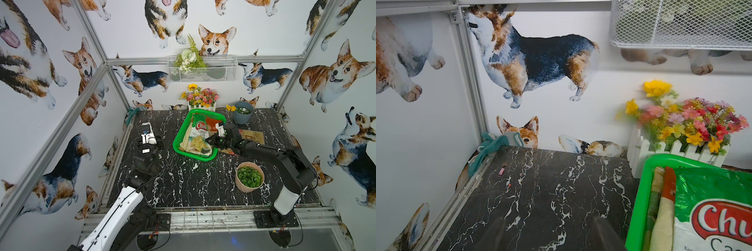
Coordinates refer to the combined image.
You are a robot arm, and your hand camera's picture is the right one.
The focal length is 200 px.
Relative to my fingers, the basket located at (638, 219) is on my right.
